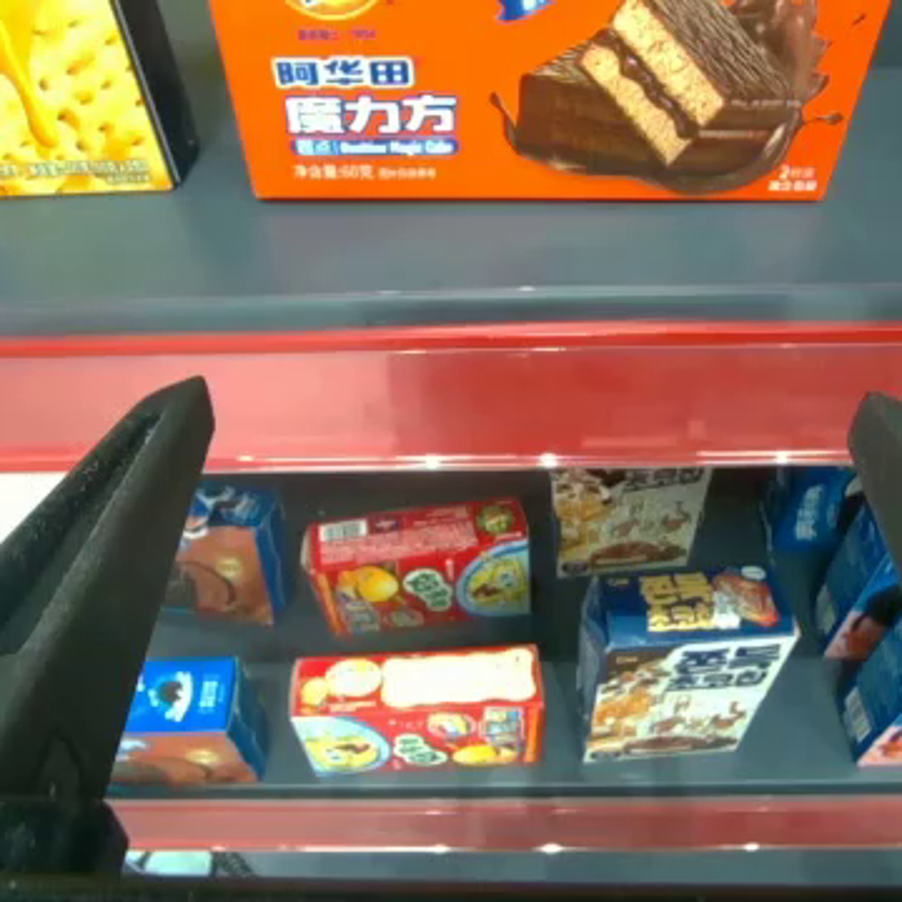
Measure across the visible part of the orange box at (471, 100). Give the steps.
Physical size ~ 17.3 cm
Opposite edges: (234, 100), (855, 100)
Size in pixels = 855 - 234 = 621 px
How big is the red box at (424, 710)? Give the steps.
Physical size ~ 14.2 cm
Opposite edges: (291, 719), (541, 703)
Size in pixels = sqrt((541 - 291)**2 + (719 - 703)**2) = 251 px
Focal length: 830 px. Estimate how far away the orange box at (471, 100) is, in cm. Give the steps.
Depth = focal length * physical size / size in pixels = 830 * 17.3 / 621 = 23.1 cm
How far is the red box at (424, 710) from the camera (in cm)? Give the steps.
Depth = focal length * physical size / size in pixels = 830 * 14.2 / 251 = 47.0 cm
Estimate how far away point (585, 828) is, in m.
0.50
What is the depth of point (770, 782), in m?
0.49
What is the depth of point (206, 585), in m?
0.57
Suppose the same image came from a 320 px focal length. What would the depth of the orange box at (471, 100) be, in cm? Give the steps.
Depth = focal length * physical size / size in pixels = 320 * 17.3 / 621 = 8.9 cm
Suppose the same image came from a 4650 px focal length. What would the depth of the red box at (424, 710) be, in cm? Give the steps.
Depth = focal length * physical size / size in pixels = 4650 * 14.2 / 251 = 263.1 cm
